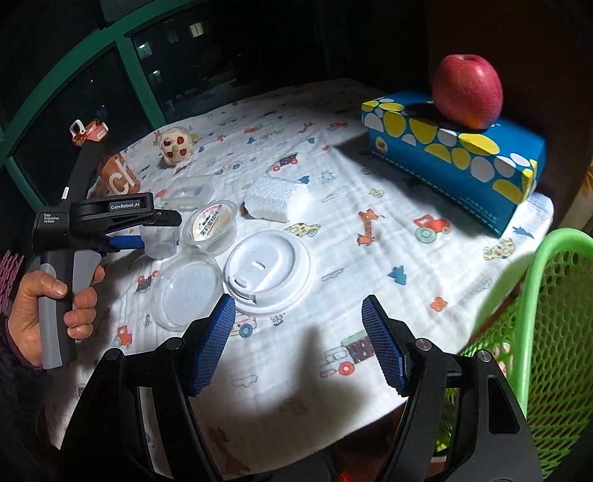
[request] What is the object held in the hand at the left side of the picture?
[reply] A handheld gripper device
[request] Tell me which of pixel x=388, y=62 and pixel x=449, y=219 is more distant from the lens.
[reply] Pixel x=388, y=62
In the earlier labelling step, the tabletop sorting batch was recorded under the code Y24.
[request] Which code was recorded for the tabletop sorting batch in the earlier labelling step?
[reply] Y24
[request] Estimate the distance between the camera and the blue tissue box seen at x=456, y=156. [mm]
[reply] 172 mm
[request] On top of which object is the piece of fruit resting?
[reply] The box with oval spots
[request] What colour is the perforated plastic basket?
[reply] Green
